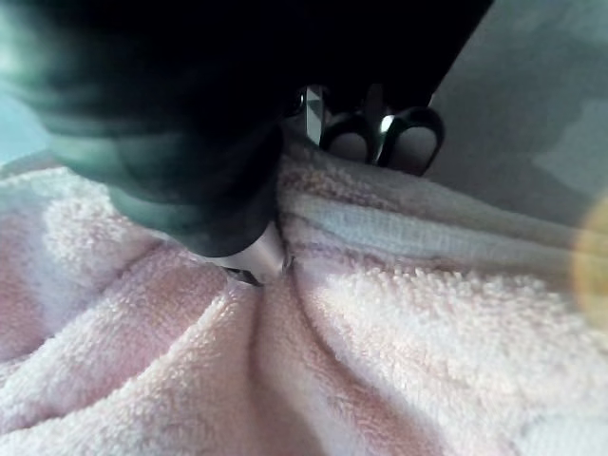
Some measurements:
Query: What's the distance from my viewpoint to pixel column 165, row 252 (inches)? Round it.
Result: 3 in.
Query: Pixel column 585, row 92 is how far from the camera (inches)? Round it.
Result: 4 in.
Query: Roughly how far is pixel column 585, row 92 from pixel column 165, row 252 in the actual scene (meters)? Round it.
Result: 0.15 m.
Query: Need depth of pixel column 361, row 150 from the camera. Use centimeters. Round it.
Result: 9 cm.
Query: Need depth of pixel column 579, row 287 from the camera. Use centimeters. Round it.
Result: 10 cm.
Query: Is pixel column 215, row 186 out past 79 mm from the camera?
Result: No.
